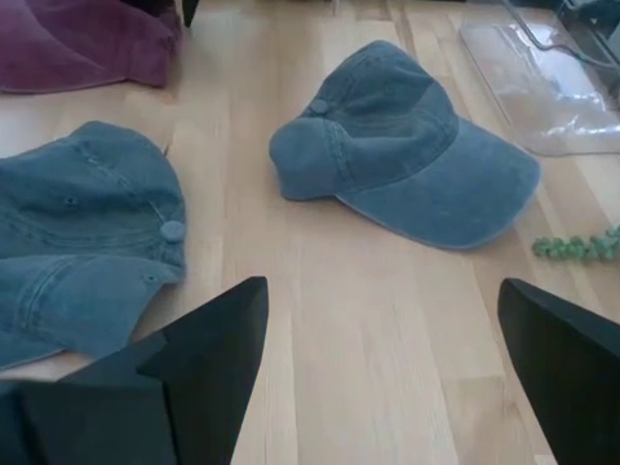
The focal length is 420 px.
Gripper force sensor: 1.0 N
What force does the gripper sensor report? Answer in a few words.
1.0 N

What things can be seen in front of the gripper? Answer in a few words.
Two blue caps, part of a maroon fabric item, a green sprig, clear plastic

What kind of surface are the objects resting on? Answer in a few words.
On a light wooden surface

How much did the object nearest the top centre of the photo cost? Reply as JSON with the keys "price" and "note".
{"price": null, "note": "can't tell the price from the photo"}

For my depth test, please say which of the point seen at (x=554, y=83) and the spot at (x=488, y=323) is the farther object.
point seen at (x=554, y=83)

